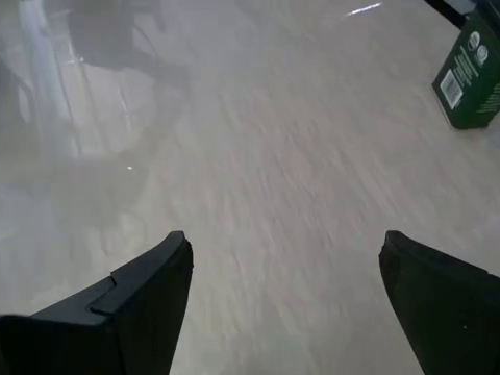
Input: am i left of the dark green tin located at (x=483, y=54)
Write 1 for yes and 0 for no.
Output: 1
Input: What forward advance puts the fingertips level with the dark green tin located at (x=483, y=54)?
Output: Close to 6.3 in.
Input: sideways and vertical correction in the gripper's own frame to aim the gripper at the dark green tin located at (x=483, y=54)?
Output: Go 6.0 in to the right and 2.6 in up.
